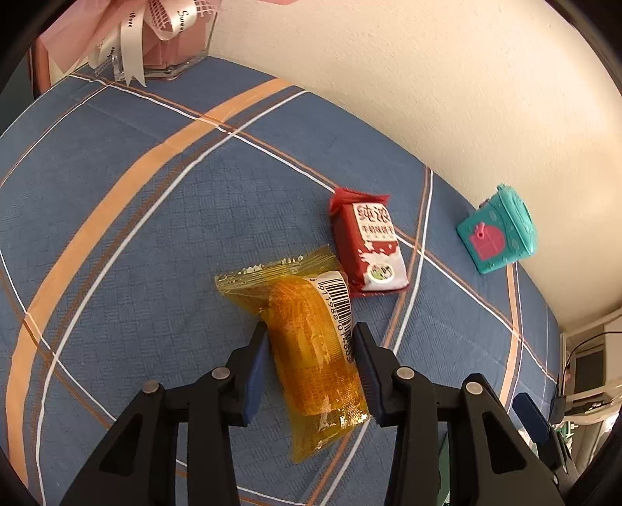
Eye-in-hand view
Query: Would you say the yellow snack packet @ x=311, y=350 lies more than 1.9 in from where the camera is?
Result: Yes.
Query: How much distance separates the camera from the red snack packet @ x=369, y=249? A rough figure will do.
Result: 6 in.
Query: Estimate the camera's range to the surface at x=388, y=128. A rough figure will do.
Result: 12 in.
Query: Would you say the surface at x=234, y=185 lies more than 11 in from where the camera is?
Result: No.
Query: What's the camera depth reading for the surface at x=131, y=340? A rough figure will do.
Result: 4 in.
